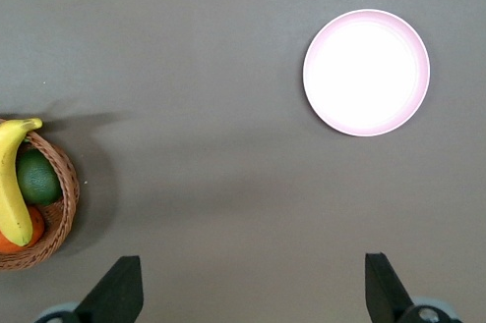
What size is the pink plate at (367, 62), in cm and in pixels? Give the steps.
True size ≈ 19.7 cm
Edges: (366, 9), (366, 135)
Size in pixels = 135 - 9 = 126 px
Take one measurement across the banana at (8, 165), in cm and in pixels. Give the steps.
True size ≈ 16.7 cm
Edges: (2, 233), (12, 120)
Size in pixels = √((12 - 2)² + (233 - 120)²) = 113 px
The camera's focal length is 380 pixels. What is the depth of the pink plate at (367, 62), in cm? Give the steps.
Depth = focal length · true size / size in pixels = 380 · 19.7 / 126 = 59.4 cm
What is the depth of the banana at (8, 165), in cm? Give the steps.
Depth = focal length · true size / size in pixels = 380 · 16.7 / 113 = 56.2 cm
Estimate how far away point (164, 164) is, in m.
0.638
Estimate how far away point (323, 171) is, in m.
0.633
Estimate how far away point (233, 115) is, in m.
0.624
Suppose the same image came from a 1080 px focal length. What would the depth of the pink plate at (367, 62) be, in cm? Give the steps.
Depth = focal length · true size / size in pixels = 1080 · 19.7 / 126 = 168.9 cm
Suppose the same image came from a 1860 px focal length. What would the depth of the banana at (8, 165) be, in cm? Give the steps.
Depth = focal length · true size / size in pixels = 1860 · 16.7 / 113 = 274.9 cm
